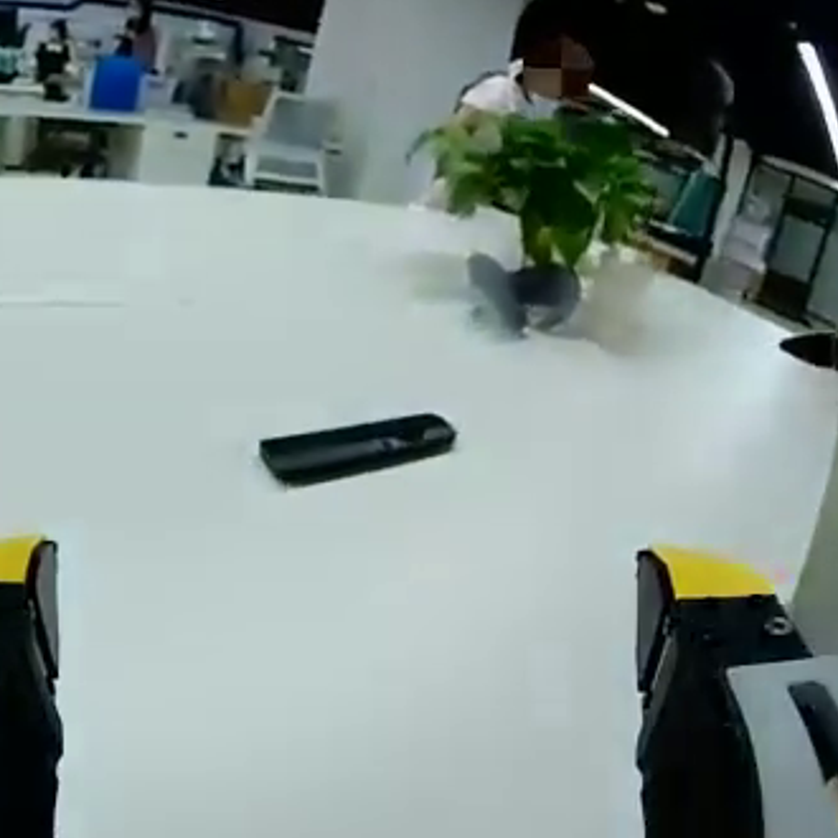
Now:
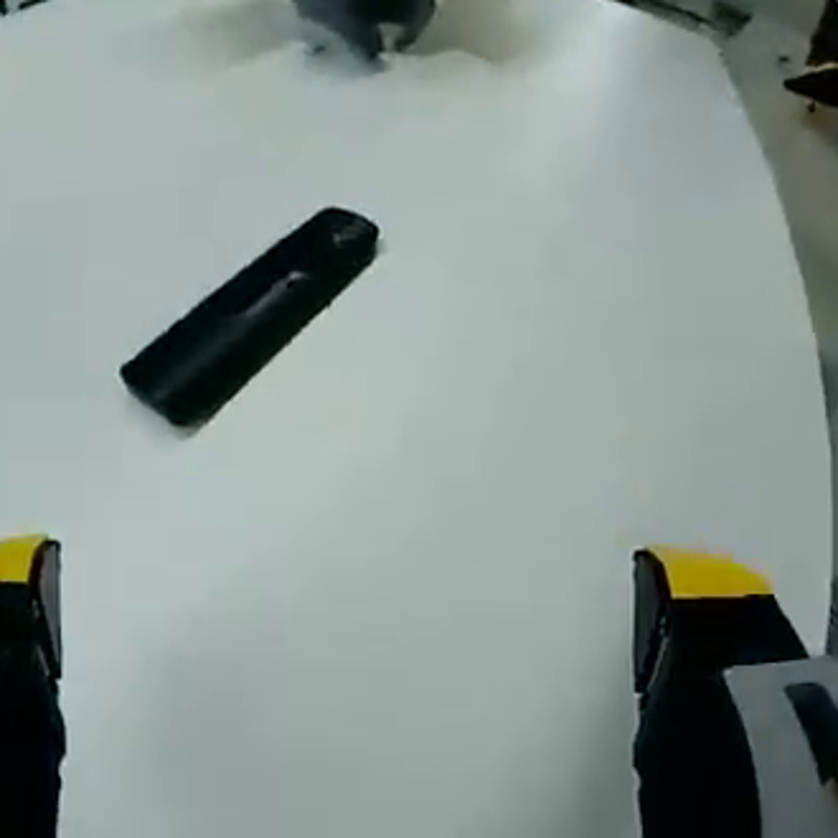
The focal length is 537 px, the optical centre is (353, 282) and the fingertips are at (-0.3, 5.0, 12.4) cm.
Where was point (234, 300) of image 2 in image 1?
[349, 436]
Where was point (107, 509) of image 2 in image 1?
[205, 533]
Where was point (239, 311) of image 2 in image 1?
[349, 443]
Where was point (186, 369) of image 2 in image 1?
[303, 457]
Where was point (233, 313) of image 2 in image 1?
[346, 442]
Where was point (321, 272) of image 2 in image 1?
[409, 446]
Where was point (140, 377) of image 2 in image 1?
[272, 450]
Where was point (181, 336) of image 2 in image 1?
[308, 440]
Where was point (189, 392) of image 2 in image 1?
[302, 471]
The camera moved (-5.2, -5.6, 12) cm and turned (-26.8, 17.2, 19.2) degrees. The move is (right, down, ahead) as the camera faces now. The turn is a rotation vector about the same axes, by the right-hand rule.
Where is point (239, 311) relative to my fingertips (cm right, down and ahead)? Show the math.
In image 1: (349, 443)
Lens distortion: too large to triangulate
Depth: about 23.5 cm
Right of the camera = (x - centre x) * depth / focal length = (239 - 353) * 23.5 / 537 = -5.0 cm
Down from the camera = (y - centre y) * depth / focal length = (311 - 282) * 23.5 / 537 = 1.3 cm
Offset = (right, down, depth) - fingertips = (-5.0, 1.3, 23.5) - (-0.3, 5.0, 12.4) = (-4.7, -3.7, 11.1) cm
Between the fingers? no
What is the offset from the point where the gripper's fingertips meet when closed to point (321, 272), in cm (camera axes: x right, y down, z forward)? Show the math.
In image 1: (409, 446)
Lens distortion: too large to triangulate
Depth: about 26.0 cm
Right of the camera = (x - centre x) * depth / focal length = (321 - 353) * 26.0 / 537 = -1.5 cm
Down from the camera = (y - centre y) * depth / focal length = (272 - 282) * 26.0 / 537 = -0.5 cm
Offset = (right, down, depth) - fingertips = (-1.5, -0.5, 26.0) - (-0.3, 5.0, 12.4) = (-1.2, -5.5, 13.6) cm
Between the fingers? no
